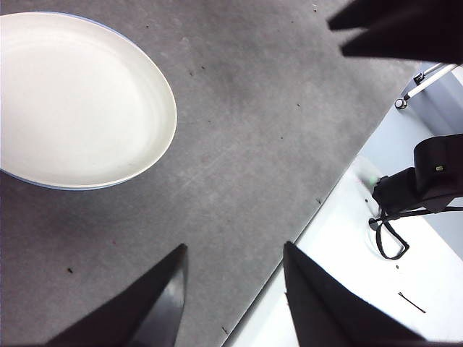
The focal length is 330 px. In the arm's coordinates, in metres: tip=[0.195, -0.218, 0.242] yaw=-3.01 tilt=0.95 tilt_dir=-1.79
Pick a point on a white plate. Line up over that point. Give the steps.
White plate: at (89, 112)
Going straight down, the gripper lands at: (132, 316)
Error right in the image ≈ -0.075 m
Error up in the image ≈ 0.184 m
Image right, in the arm's axes = (cos(yaw), sin(yaw)) = (cos(-3.01), sin(-3.01)) = (-0.991, -0.131)
Image up, in the arm's axes = (-sin(yaw), cos(yaw)) = (0.131, -0.991)
Move = error right * image right + error up * image up = -0.075 * (-0.991, -0.131) + 0.184 * (0.131, -0.991) = (0.098, -0.173) m
Target = tip + move = (0.195, -0.218) + (0.098, -0.173) = (0.293, -0.391) m
Length of the move = sqrt(0.098^2 + (-0.173)^2) = 0.199 m
Already lined up (within 0.02 m)? 0.199 >= 0.02, so no
